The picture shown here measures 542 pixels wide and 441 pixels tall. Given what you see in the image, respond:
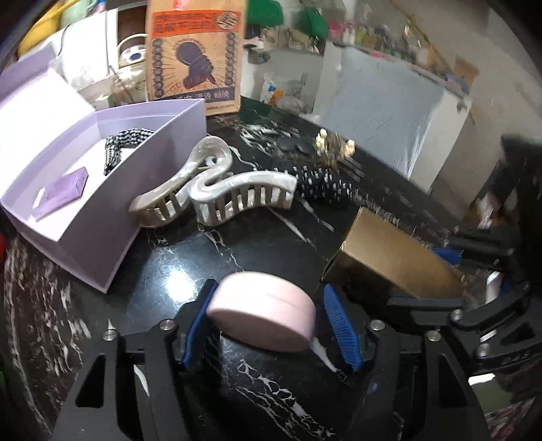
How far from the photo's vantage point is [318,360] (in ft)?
0.336

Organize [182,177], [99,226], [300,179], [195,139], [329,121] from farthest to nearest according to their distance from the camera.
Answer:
1. [329,121]
2. [195,139]
3. [300,179]
4. [182,177]
5. [99,226]

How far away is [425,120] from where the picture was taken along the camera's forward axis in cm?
52.3

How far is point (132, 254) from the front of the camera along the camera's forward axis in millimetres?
133

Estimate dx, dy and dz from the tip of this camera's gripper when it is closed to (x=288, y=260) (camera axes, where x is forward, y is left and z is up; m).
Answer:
(0.015, -0.013, 0.014)

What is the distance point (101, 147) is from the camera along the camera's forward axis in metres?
0.229

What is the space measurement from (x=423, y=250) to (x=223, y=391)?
15.4 centimetres

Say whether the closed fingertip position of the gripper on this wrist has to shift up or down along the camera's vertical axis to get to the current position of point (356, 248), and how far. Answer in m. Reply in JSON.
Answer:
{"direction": "up", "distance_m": 0.024}

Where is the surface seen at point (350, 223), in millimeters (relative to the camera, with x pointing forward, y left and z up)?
(175, -71, 6)

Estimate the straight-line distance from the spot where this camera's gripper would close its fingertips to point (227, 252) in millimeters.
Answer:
38

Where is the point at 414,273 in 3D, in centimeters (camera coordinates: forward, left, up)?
(10.3, -8.8, -2.7)

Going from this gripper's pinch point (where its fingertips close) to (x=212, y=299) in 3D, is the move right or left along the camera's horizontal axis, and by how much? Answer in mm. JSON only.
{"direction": "left", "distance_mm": 26}

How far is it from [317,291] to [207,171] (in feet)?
0.378

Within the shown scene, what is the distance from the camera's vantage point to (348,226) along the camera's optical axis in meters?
0.172

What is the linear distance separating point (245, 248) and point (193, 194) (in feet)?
0.173

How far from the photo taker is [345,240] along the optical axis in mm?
111

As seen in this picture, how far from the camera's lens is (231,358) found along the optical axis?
10.0 centimetres

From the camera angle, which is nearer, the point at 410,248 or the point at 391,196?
the point at 410,248

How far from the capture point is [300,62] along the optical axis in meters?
1.652

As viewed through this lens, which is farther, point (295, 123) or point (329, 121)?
point (329, 121)

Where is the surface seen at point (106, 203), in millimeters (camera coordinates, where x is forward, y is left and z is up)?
(105, 108, 18)

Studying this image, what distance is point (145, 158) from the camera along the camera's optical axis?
0.137 m

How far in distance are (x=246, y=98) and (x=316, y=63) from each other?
6.155 feet

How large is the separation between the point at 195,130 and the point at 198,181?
0.365 feet

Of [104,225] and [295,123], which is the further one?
[295,123]

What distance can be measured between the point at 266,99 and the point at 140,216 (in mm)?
2093

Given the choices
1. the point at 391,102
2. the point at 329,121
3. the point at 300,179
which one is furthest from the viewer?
the point at 329,121
